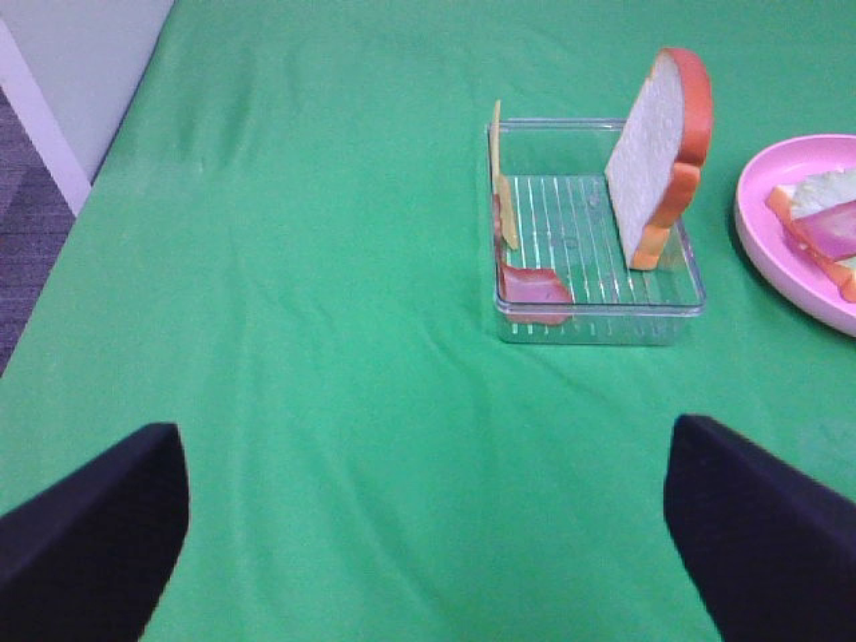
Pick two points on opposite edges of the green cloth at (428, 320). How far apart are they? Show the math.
Physical size ≈ 55.2 cm
Edges: (32, 320), (813, 320)
Size in pixels = 813 − 32 = 781 px
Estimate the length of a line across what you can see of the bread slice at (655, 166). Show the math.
Physical size ≈ 13.8 cm
Edges: (622, 243), (702, 62)
Size in pixels = √((702 − 622)² + (243 − 62)²) = 198 px
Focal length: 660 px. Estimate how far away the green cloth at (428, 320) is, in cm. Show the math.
Distance = focal length × physical size / size in pixels = 660 × 55.2 / 781 = 46.6 cm
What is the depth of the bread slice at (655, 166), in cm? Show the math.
Distance = focal length × physical size / size in pixels = 660 × 13.8 / 198 = 46.0 cm
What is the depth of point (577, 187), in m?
0.557
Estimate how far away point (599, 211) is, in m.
0.538
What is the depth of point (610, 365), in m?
0.448
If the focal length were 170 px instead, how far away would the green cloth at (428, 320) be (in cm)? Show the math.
Distance = focal length × physical size / size in pixels = 170 × 55.2 / 781 = 12.0 cm
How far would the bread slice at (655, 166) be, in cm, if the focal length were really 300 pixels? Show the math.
Distance = focal length × physical size / size in pixels = 300 × 13.8 / 198 = 20.9 cm
